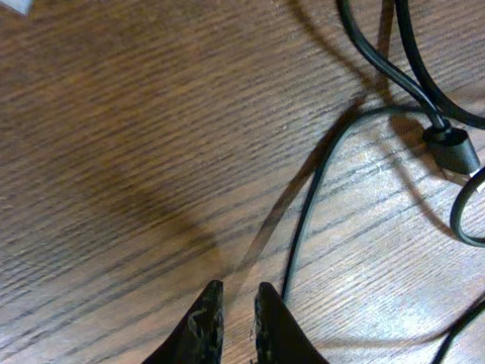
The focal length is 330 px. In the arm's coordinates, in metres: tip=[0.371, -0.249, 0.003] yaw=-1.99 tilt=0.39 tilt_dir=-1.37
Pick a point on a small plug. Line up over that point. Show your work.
Small plug: at (452, 150)
Going straight down, the gripper lands at: (232, 277)
Error right in the picture ≈ 0.077 m
Error up in the picture ≈ 0.040 m
Picture right, in the arm's axes = (cos(yaw), sin(yaw)) = (cos(-1.99), sin(-1.99)) = (-0.407, -0.913)
Picture up, in the arm's axes = (-sin(yaw), cos(yaw)) = (0.913, -0.407)
Move = error right × picture right + error up × picture up = 0.077 × (-0.407, -0.913) + 0.040 × (0.913, -0.407) = (0.005, -0.087) m
Target = tip + move = (0.371, -0.249) + (0.005, -0.087) = (0.376, -0.336) m
Length of the move = √(0.005² + (-0.087)²) = 0.087 m
Lined up before the move (within 0.02 m)? 0.087 ≥ 0.02, so no
